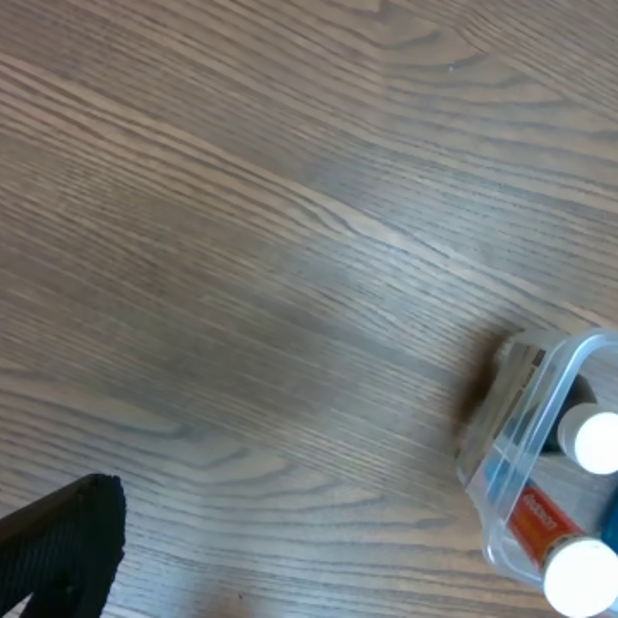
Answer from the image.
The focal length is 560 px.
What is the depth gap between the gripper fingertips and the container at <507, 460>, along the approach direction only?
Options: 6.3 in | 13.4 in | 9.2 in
6.3 in

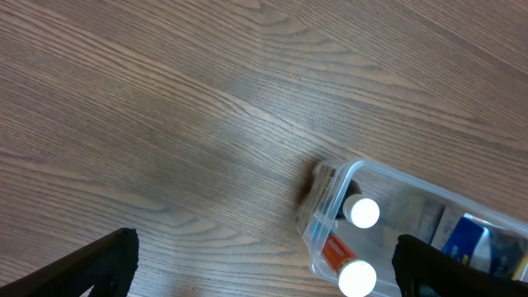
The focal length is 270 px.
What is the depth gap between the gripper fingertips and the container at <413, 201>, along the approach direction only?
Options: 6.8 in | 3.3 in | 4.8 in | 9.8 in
9.8 in

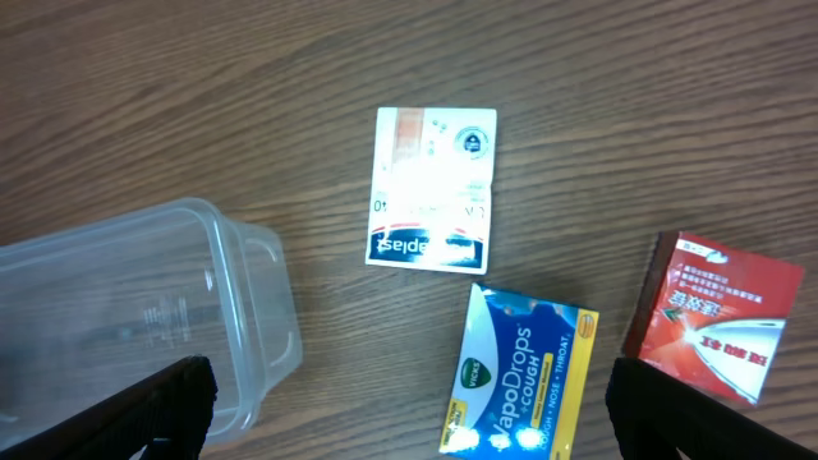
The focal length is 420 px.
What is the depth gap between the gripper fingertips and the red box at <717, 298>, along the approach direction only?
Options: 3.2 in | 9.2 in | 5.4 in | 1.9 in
5.4 in

